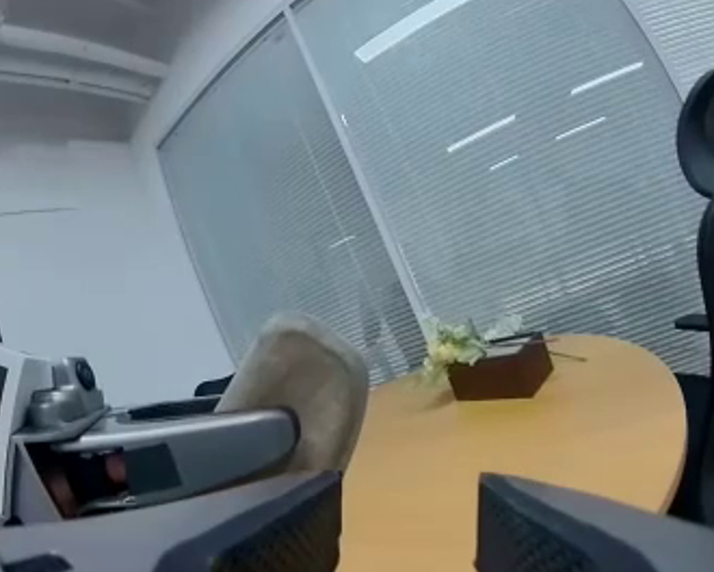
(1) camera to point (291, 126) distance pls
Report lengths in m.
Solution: 1.330 m
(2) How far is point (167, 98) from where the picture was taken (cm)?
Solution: 171.4 cm
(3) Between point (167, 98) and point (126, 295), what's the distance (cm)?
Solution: 114.2 cm
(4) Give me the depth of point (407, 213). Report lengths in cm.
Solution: 113.6 cm
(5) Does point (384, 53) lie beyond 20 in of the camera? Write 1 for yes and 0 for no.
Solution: 1
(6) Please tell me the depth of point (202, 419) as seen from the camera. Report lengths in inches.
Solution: 5.2 in
